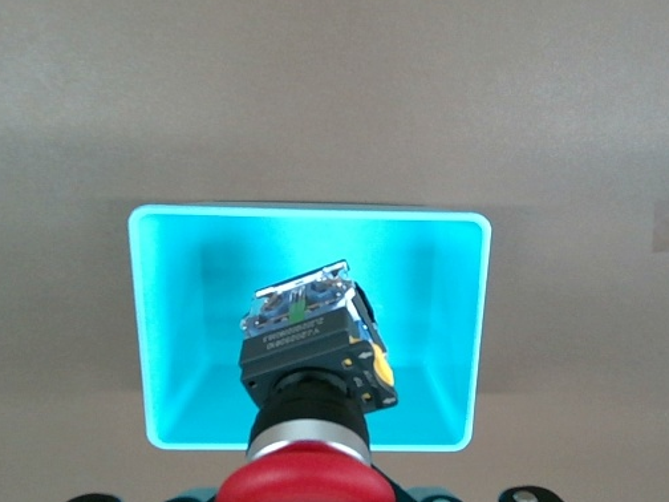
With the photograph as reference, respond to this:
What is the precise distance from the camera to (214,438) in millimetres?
228

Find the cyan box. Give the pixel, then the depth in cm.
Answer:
(174, 332), 24.0 cm

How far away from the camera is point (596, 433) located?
0.984 ft

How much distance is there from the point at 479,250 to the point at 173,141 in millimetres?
160

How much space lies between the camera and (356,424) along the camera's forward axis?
11.7 centimetres

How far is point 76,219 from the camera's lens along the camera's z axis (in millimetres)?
271

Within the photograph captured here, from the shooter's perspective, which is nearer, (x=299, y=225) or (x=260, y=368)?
(x=260, y=368)

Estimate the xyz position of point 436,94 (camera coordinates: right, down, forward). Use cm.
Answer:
(5.1, -7.8, 25.8)

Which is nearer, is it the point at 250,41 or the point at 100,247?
the point at 250,41

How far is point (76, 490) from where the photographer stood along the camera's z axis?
30.7 cm

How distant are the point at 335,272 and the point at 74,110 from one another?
0.175m

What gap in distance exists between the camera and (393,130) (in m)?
0.262

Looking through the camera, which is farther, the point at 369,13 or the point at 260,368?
the point at 369,13

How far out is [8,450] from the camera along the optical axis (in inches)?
11.83

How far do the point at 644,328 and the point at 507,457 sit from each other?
0.110 metres

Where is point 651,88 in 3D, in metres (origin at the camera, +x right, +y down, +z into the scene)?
(0.161, -0.083, 0.257)

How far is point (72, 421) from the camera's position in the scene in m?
0.296

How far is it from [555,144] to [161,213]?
196mm
